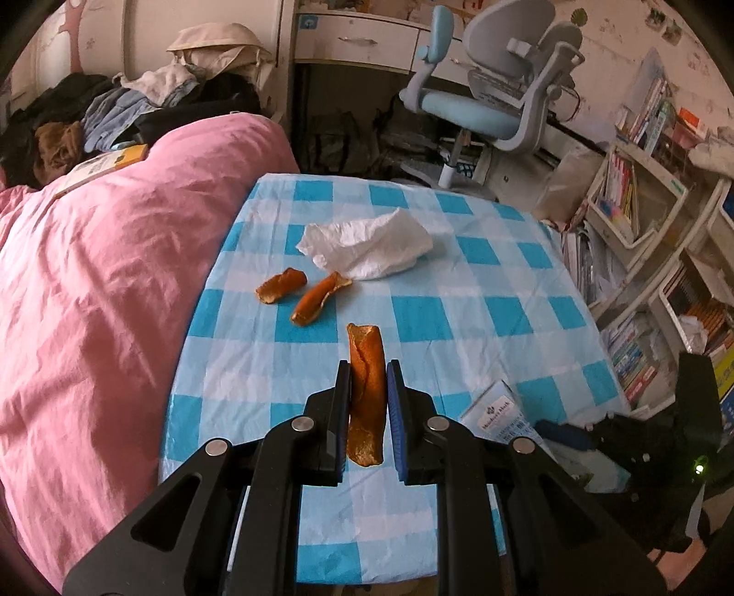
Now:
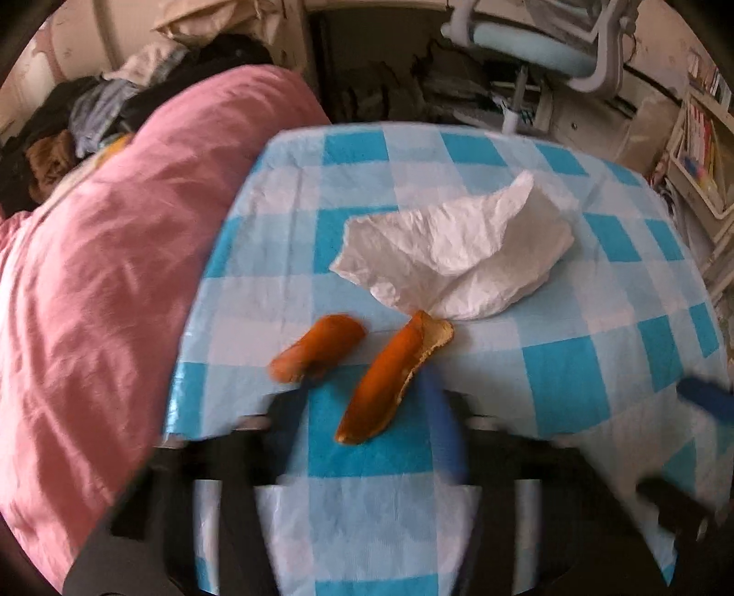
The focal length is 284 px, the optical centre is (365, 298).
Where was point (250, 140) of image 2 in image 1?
[247, 175]
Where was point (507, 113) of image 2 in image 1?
[445, 167]
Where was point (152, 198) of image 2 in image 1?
[187, 201]
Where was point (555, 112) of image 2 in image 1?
[492, 166]
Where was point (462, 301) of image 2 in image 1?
[359, 270]
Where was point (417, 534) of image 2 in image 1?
[329, 375]
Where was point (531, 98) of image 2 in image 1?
[474, 153]
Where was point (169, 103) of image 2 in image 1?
[182, 130]
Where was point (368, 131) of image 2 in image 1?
[323, 180]
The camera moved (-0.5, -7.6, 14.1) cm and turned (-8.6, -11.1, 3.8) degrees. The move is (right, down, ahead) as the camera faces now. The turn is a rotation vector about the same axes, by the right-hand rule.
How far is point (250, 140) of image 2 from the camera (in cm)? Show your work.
In image 1: (247, 175)
Lens distortion: too large to triangulate
Estimated depth ≈ 24.9 cm
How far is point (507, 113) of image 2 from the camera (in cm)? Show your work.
In image 1: (445, 167)
Lens distortion: too large to triangulate
Estimated depth ≈ 62.9 cm
